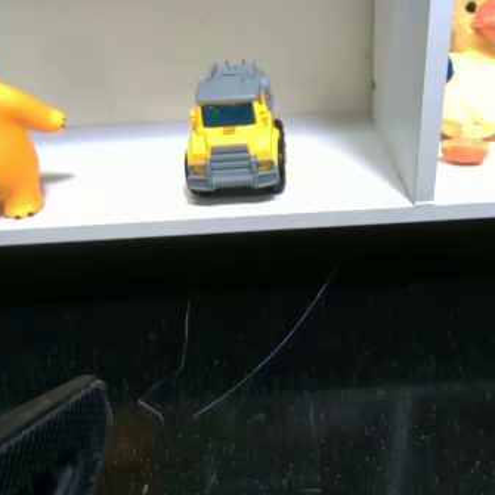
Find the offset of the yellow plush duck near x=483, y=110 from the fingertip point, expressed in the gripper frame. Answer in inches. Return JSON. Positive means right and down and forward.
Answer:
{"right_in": 4.4, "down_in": -0.8, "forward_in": 12.3}
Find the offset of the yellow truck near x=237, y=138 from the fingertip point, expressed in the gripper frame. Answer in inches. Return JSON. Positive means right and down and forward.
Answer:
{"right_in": -2.2, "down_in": -0.6, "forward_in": 8.5}
